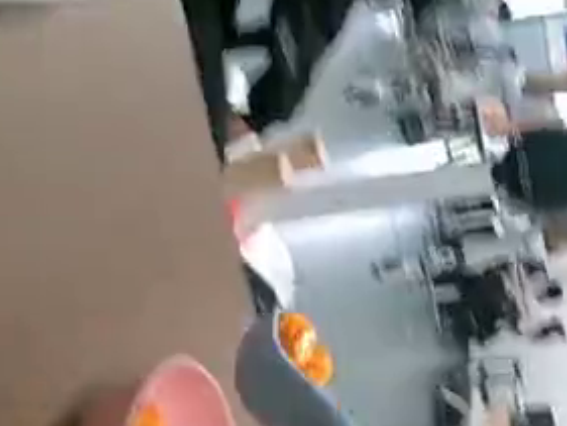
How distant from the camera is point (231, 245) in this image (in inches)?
28.65

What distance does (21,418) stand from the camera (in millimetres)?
426

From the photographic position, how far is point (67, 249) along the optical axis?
1.602ft

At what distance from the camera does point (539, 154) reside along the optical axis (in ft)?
7.00

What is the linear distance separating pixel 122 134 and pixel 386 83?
1925 mm

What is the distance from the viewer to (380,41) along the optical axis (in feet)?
14.79

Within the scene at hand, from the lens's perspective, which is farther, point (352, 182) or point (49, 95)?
point (352, 182)

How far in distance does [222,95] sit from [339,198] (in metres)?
1.18

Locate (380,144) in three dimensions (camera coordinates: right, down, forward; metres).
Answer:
(0.677, -0.475, 5.385)

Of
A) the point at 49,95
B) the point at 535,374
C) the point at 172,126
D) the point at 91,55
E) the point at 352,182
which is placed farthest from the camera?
the point at 535,374

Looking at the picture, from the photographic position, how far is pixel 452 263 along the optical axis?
243.6cm

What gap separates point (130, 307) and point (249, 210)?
6.445 feet

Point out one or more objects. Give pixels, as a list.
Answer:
- light-blue plastic spoon [289,400]

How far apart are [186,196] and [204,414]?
198 millimetres

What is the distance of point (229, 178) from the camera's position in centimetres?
231.9

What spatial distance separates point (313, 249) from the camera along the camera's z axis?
3.72 meters

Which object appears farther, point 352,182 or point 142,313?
point 352,182

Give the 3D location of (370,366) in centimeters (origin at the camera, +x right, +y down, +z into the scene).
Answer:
(48.1, 84.2, 425.8)
